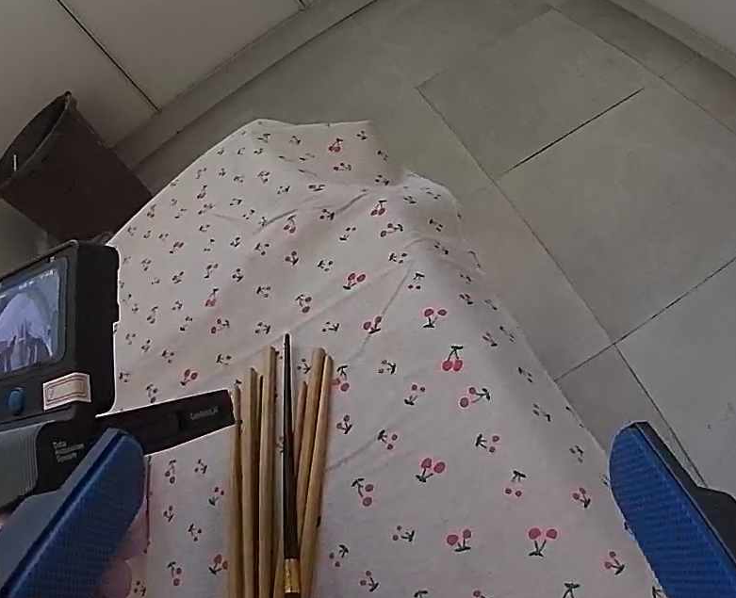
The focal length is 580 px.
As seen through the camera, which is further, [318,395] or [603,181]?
[603,181]

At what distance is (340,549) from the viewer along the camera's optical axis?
0.306m

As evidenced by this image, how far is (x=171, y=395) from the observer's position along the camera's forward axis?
1.430 ft

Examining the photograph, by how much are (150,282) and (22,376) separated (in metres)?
0.319

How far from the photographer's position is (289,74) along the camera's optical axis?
1.203m

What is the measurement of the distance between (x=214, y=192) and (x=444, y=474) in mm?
371

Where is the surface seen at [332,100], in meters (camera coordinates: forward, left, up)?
(1.063, 0.069, 0.379)

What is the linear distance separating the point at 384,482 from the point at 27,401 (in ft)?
0.638

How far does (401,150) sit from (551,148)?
0.805 feet

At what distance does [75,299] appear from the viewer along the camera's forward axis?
0.734ft

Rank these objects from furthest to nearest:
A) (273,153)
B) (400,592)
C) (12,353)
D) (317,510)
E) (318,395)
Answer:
(273,153) > (318,395) > (317,510) > (400,592) > (12,353)

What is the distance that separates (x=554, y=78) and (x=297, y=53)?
65.4 centimetres

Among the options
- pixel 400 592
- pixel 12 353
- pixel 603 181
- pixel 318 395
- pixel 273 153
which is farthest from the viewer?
pixel 603 181

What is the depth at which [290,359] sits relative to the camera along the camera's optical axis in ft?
1.285

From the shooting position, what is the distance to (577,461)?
0.934 ft

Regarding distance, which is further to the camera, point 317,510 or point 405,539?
point 317,510

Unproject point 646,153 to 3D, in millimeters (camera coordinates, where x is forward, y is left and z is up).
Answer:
(655, -350, 180)

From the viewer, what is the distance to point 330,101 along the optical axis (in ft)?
3.487

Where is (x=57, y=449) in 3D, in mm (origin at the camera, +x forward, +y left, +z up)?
(184, 112, -56)

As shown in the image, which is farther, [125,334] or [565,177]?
[565,177]

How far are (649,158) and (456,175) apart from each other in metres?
0.271

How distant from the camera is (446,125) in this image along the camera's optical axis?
86.3 centimetres

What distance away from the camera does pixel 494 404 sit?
309 millimetres
